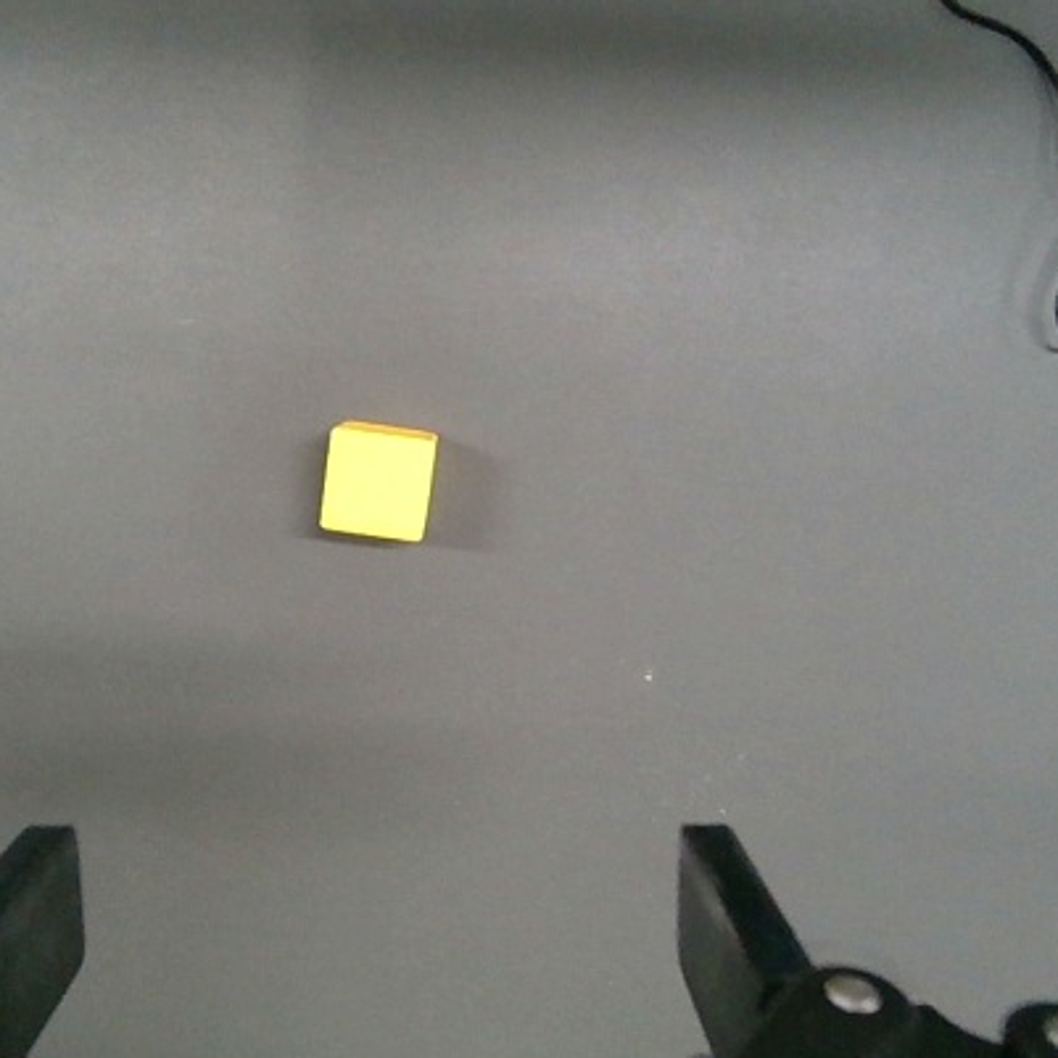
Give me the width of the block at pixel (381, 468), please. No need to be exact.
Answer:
53 millimeters
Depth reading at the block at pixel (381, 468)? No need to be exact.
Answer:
498 millimeters
